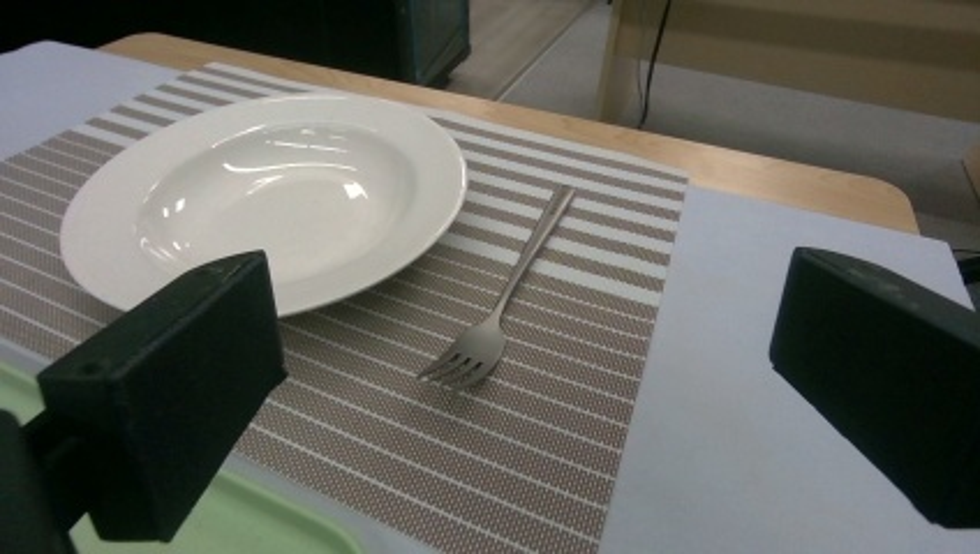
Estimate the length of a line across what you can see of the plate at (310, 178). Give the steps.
True size ≈ 20.6 cm
Edges: (61, 233), (465, 183)
Size in the image = sqrt((465 - 61)^2 + (233 - 183)^2) = 407 px
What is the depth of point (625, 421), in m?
0.221
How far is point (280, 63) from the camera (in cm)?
52.7
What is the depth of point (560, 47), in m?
2.350
